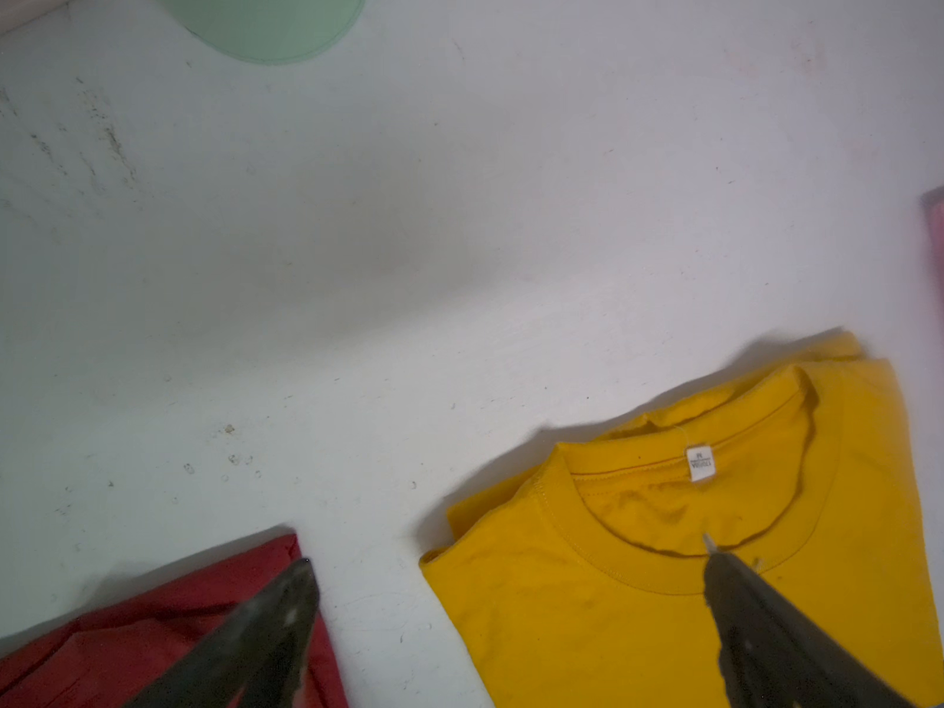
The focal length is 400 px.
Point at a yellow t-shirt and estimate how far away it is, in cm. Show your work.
Location: (567, 583)
Edges: (433, 590), (920, 515)
Apparent span = sqrt((920 - 433)^2 + (590 - 515)^2) = 493 px
Real span ≈ 29.2 cm
Depth = focal length * real span / apparent span = 400 * 29.2 / 493 = 23.7 cm
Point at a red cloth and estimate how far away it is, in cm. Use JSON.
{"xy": [88, 665], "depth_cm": 18.1}
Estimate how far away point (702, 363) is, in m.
0.234
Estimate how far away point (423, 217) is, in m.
0.210
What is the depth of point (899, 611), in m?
0.244
